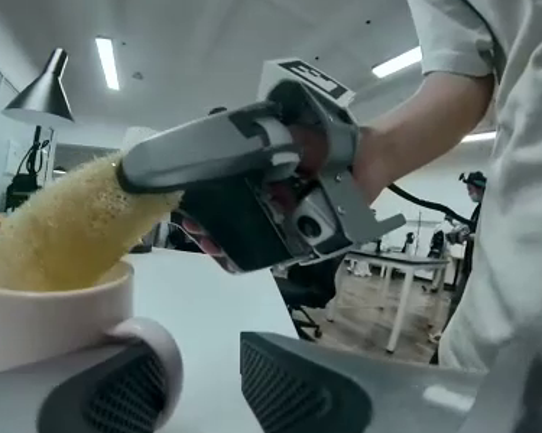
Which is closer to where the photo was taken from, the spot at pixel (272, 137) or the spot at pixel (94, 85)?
spot at pixel (272, 137)
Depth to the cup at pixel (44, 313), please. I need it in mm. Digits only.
45
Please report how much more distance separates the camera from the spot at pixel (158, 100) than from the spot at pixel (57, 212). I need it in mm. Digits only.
3508
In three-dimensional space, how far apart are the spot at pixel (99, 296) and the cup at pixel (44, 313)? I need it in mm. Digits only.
22
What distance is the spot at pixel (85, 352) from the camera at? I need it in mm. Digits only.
53
